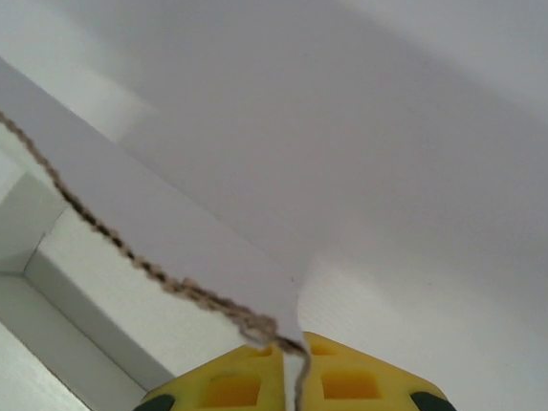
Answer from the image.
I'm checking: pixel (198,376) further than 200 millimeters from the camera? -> No
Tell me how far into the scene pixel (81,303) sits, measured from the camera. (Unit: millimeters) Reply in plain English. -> The camera is separated from pixel (81,303) by 220 millimeters.
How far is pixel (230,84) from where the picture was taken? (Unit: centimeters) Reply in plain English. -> From the viewpoint of this photo, pixel (230,84) is 23.5 centimeters away.
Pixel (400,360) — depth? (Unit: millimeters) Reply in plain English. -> The distance between the lens and pixel (400,360) is 199 millimeters.
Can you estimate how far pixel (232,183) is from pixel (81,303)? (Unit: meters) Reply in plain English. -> Measured in 3D, the distance from pixel (81,303) to pixel (232,183) is 0.113 meters.
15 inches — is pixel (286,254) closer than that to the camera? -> Yes
